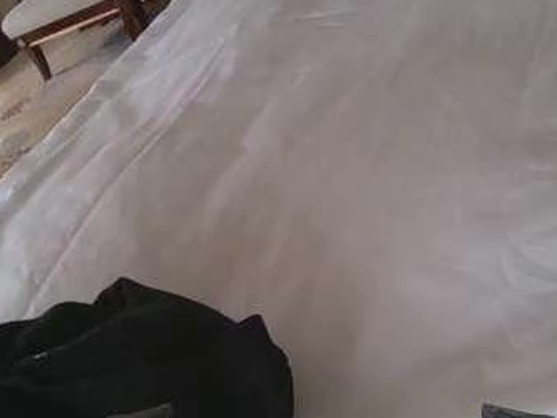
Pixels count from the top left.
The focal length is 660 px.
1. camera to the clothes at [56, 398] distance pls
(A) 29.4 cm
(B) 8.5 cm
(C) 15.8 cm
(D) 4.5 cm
(A)
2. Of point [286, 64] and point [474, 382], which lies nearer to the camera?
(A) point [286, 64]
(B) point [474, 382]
(B)
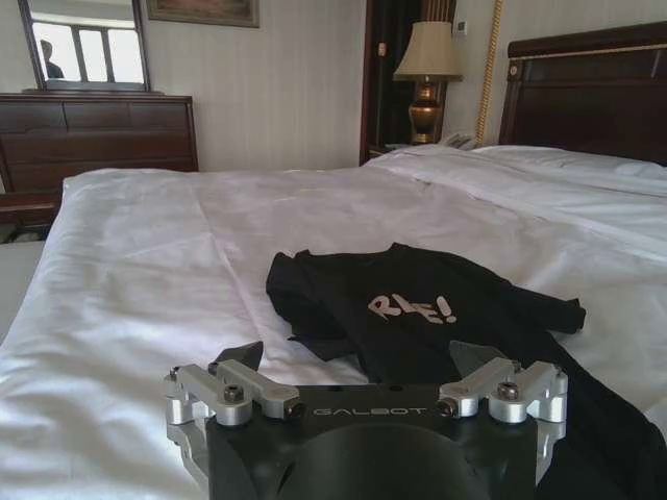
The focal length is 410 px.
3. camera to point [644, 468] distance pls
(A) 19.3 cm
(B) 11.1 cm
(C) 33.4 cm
(C)
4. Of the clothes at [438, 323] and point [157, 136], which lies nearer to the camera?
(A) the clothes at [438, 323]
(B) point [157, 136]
(A)
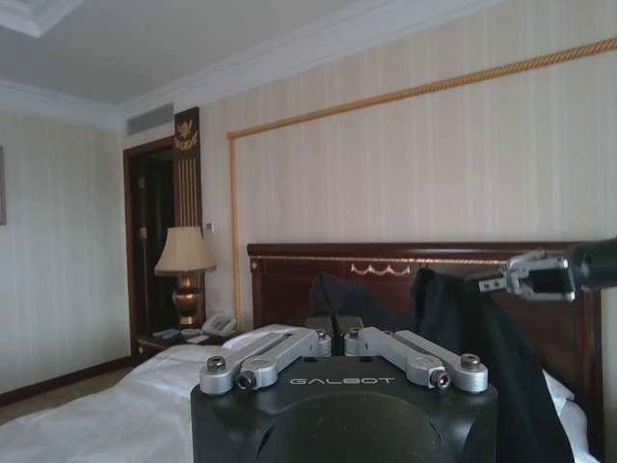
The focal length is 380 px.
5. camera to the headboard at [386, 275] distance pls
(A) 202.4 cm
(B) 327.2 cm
(A)
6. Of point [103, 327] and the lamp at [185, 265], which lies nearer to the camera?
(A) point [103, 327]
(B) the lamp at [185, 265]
(B)
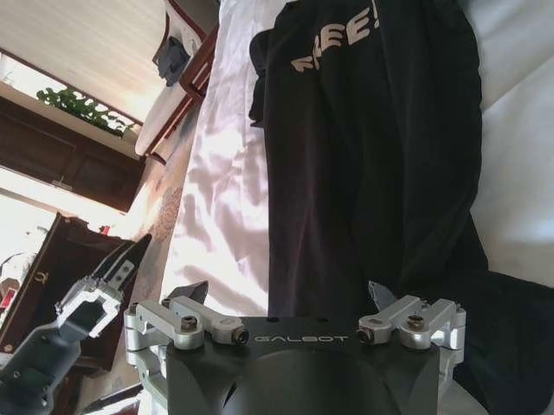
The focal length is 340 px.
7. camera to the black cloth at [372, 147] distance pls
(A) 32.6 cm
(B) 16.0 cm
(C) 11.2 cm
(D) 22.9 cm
(A)
